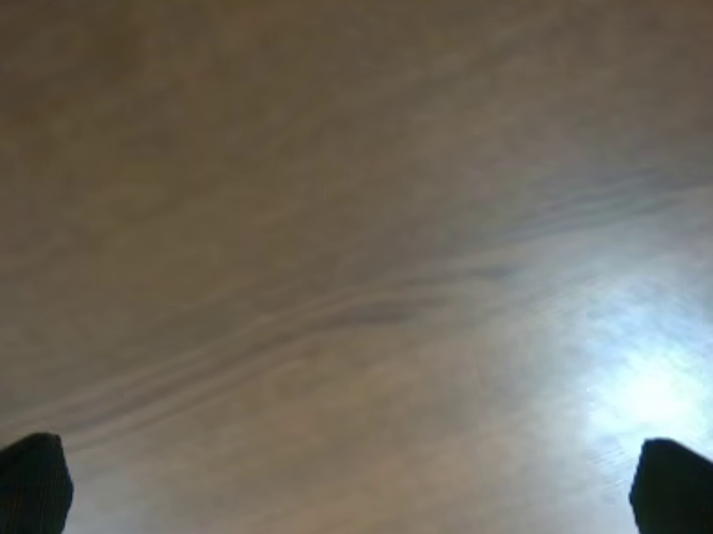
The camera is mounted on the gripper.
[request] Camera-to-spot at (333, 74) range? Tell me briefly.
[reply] Estimated at 23.9 centimetres.
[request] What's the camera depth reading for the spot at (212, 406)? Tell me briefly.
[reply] 27.7 centimetres or so.
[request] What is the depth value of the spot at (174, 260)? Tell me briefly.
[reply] 25.7 centimetres, roughly.
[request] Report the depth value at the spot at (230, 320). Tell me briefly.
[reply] Close to 26.6 centimetres.
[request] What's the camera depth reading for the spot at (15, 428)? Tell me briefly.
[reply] About 27.6 centimetres.
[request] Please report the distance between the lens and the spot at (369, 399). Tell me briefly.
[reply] Roughly 28.0 centimetres from the viewpoint.
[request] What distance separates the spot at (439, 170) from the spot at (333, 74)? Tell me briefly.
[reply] Best guess: 6.0 centimetres.
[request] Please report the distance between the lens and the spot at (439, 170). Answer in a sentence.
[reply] The depth is 25.1 centimetres.
